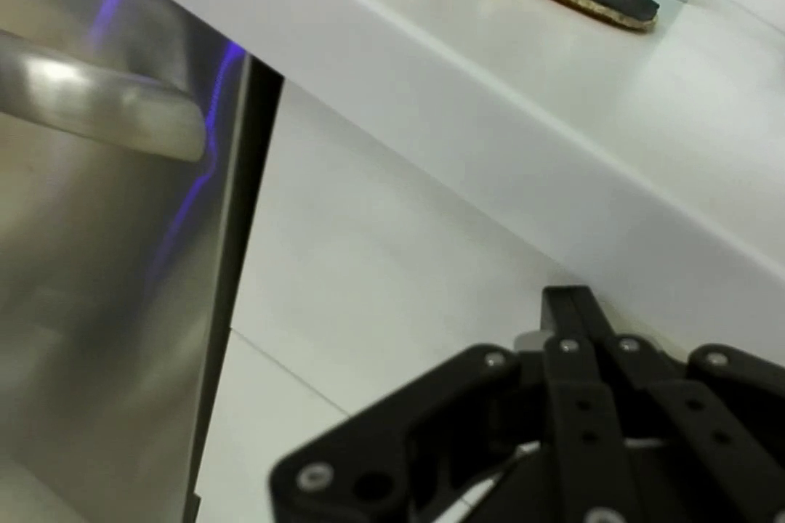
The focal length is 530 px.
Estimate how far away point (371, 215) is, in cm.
20.9
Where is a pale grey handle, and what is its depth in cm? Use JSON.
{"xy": [118, 107], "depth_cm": 21.5}
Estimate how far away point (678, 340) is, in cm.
17.0
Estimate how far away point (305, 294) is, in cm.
24.6
